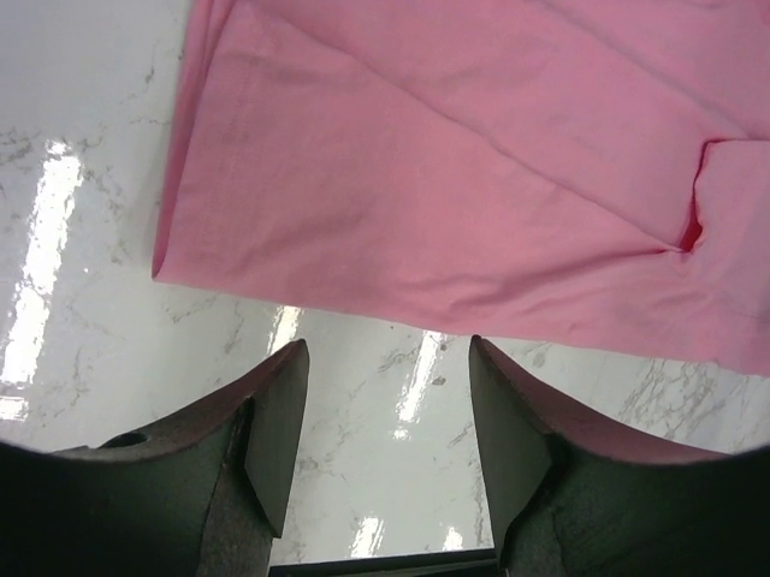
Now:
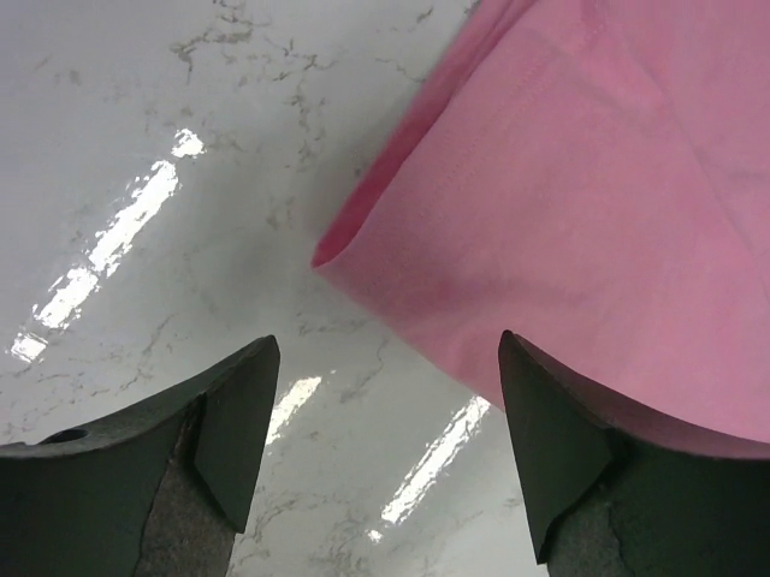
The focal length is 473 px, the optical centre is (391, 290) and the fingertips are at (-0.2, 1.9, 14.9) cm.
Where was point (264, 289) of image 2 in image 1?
[134, 304]
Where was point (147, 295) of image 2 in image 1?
[56, 341]
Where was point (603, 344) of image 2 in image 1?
[395, 240]
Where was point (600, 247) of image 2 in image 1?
[358, 176]
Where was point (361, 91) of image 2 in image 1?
[131, 149]
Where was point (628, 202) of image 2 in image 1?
[364, 138]
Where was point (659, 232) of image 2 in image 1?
[399, 147]
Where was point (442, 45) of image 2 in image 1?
[172, 90]
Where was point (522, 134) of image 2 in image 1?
[259, 127]
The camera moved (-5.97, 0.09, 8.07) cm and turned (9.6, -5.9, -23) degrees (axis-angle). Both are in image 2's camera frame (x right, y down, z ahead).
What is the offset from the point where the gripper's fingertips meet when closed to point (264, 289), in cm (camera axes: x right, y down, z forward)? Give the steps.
In image 1: (134, 304)
Lens distortion: small
Without the rotation = (134, 304) rotated by (-9.6, 5.9, 23) degrees = (191, 291)
Parallax in x = 191 − 264 = -73 px
Pixels from centre = 191 − 391 = -200 px
Depth = (focal length × move right − pixels from centre × move ahead) / parallax = (473 × (-5.97) − (-200) × 8.07) / (-73) = (-2823.81 − (-1614)) / (-73) = -1209.81 / (-73) = 16.6 cm
Right of the camera = (x − centre x) × depth / focal length = (264 − 391) × 16.6 / 473 = -4.5 cm
Down from the camera = (y − centre y) × depth / focal length = (289 − 290) × 16.6 / 473 = 0.0 cm
Offset = (right, down, depth) − fingertips = (-4.5, 0.0, 16.6) − (-0.2, 1.9, 14.9) = (-4.3, -1.9, 1.7) cm
Between the fingers? no
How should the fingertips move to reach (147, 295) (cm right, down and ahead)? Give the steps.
In image 1: (56, 341)
Lens distortion: small, but there's too little parallax to triangulate reliably
Depth ≈ 14.9 cm
Right of the camera = (x − centre x) × depth / focal length = (147 − 391) × 14.9 / 473 = -7.7 cm
Down from the camera = (y − centre y) × depth / focal length = (295 − 290) × 14.9 / 473 = 0.2 cm
Offset = (right, down, depth) − fingertips = (-7.7, 0.2, 14.9) − (-0.2, 1.9, 14.9) = (-7.5, -1.7, 0.0) cm
Between the fingers? no
